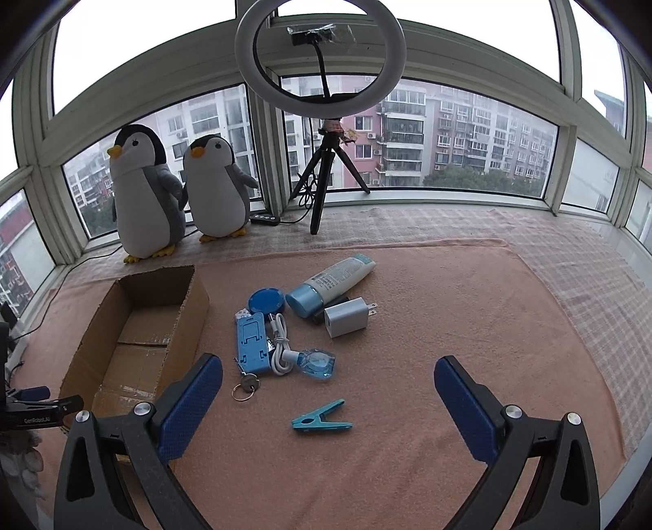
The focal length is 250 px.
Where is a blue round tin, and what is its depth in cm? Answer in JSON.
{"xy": [267, 300], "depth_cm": 32.6}
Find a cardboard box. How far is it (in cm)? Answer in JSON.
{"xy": [192, 301], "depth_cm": 28.1}
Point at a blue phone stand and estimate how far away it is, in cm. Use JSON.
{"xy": [251, 345], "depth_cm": 27.4}
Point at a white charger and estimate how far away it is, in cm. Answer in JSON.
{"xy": [349, 321], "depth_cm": 28.2}
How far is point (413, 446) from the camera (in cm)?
19.0
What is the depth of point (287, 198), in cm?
54.0
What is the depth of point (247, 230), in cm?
50.5
